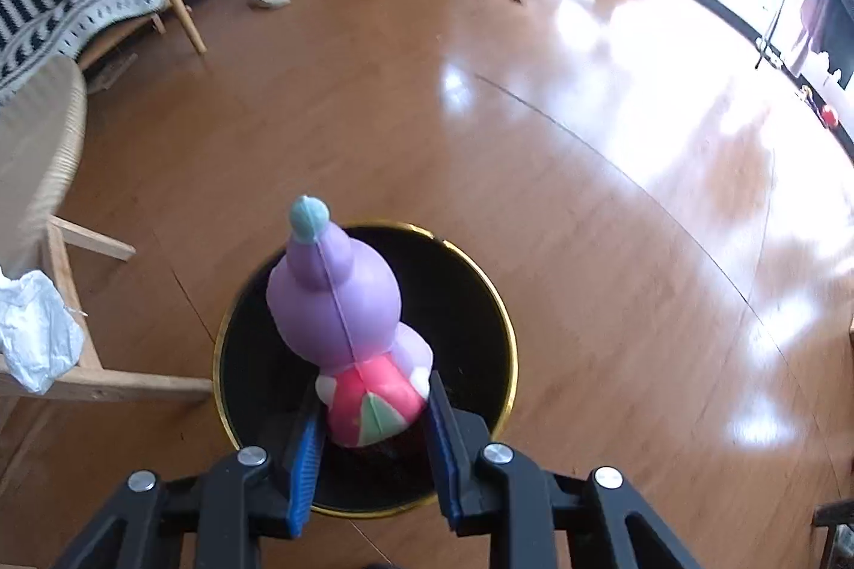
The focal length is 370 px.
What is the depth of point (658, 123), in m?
0.654
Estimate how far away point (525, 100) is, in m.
0.704
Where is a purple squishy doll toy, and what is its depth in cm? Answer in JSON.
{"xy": [331, 292], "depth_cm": 9.6}
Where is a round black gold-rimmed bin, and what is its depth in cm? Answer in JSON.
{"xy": [451, 302], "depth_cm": 33.8}
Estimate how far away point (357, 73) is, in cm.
79.1
